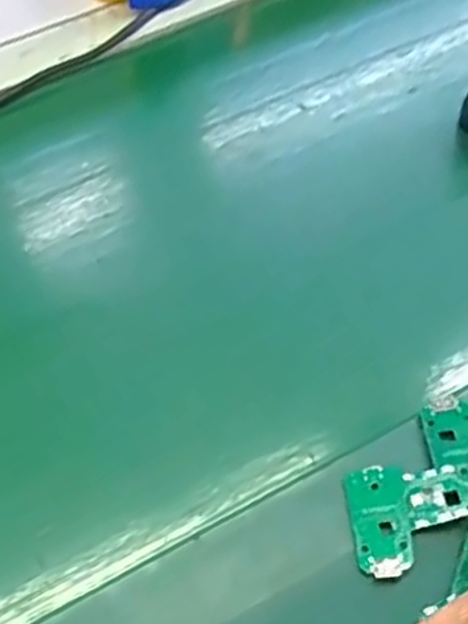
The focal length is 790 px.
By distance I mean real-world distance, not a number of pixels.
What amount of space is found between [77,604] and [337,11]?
61.0cm

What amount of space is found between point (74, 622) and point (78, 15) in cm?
53.1

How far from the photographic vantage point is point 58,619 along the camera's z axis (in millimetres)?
389

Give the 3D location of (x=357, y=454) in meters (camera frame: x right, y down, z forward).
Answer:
(0.072, 0.083, 0.458)

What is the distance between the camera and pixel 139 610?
39.3 cm

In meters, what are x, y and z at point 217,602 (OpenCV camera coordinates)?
(-0.008, 0.153, 0.400)

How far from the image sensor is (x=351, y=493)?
442mm

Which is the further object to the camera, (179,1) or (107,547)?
(179,1)

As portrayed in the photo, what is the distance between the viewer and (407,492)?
0.439 m

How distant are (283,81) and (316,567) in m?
0.412

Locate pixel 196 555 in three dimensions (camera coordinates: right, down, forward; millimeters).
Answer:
(-20, 132, 412)

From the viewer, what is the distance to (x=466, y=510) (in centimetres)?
42.9

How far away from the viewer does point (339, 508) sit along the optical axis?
0.438 meters

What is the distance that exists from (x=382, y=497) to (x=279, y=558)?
2.70 inches

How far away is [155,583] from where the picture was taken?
1.314 ft

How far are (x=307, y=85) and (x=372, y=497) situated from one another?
0.364 meters

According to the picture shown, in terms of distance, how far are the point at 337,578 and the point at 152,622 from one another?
0.103 meters

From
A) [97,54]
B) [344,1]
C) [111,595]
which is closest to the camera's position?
[111,595]

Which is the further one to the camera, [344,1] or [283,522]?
[344,1]

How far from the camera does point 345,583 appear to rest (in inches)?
16.28

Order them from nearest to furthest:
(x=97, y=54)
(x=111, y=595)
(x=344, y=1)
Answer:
(x=111, y=595) < (x=97, y=54) < (x=344, y=1)

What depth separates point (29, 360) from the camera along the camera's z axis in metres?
0.751
